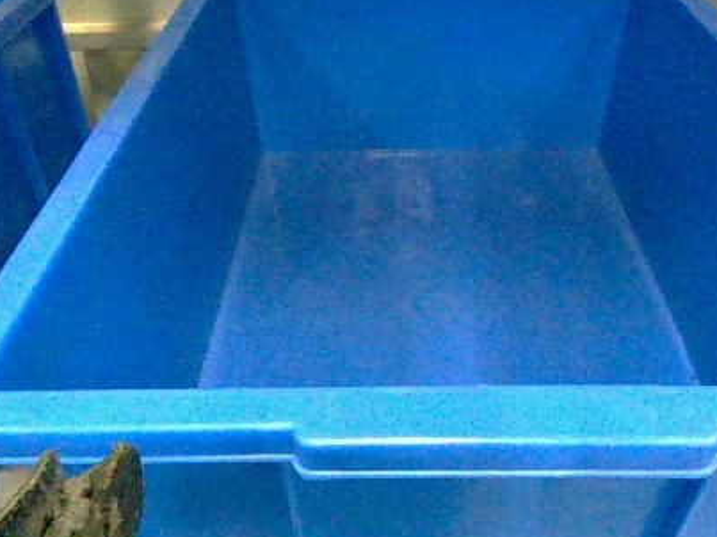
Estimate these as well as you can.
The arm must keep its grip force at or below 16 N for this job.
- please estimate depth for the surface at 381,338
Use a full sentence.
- From where the picture was taken, the surface at 381,338 is about 47.9 cm away.
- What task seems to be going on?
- Unclear; perhaps bin picking or placing
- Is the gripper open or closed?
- It can't be told for sure, since only a bit of what may be the gripper shows at the lower left corner.
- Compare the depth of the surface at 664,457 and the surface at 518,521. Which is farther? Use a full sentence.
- Of the two, the surface at 664,457 and the surface at 518,521, the farther is the surface at 518,521.
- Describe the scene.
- A large blue bin with nothing in it fills most of the view, with its thick rim running across the front. Part of another blue container is at the left edge, with a pale beige area behind it. A rough, brownish object pokes in at the lower left corner.
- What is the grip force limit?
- The grip force limit is 16 N.
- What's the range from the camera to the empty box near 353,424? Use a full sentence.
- From the lens, the empty box near 353,424 is about 19.3 cm away.
